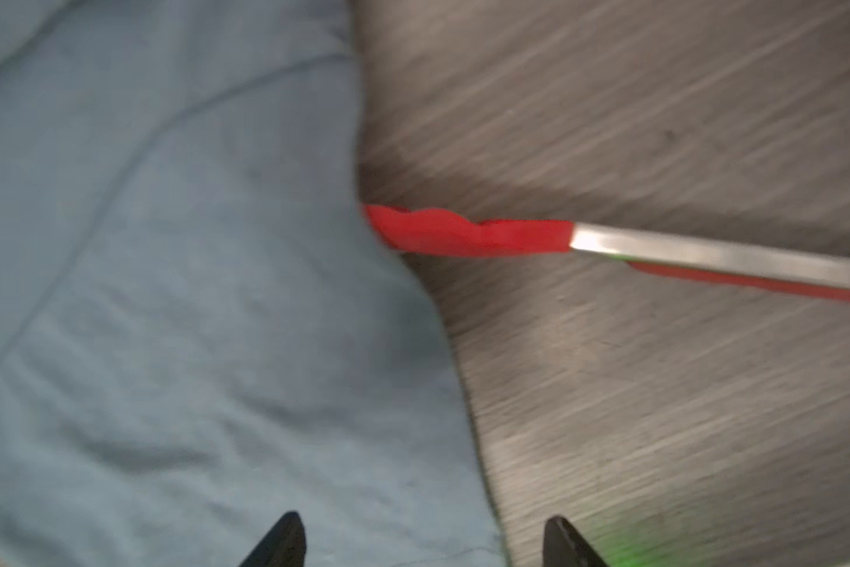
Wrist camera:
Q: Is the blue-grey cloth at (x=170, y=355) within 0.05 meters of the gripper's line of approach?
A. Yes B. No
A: B
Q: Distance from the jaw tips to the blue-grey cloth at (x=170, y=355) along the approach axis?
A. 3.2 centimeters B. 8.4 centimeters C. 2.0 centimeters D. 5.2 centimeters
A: D
